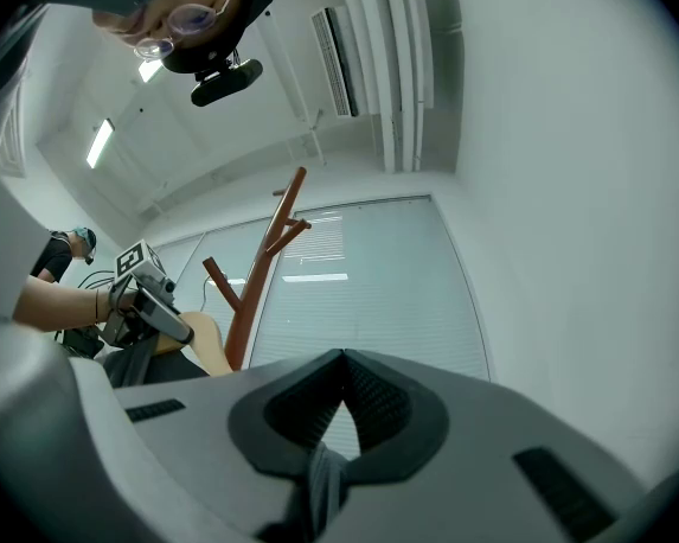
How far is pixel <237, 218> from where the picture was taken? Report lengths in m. approximately 1.516 metres
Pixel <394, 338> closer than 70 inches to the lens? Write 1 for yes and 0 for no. 1
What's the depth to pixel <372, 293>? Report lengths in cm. approximately 86.7 centimetres
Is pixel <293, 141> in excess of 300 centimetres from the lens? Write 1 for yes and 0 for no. 0
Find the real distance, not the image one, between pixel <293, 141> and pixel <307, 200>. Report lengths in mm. approximately 957 millimetres
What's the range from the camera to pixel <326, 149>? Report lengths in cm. approximately 178.5 centimetres
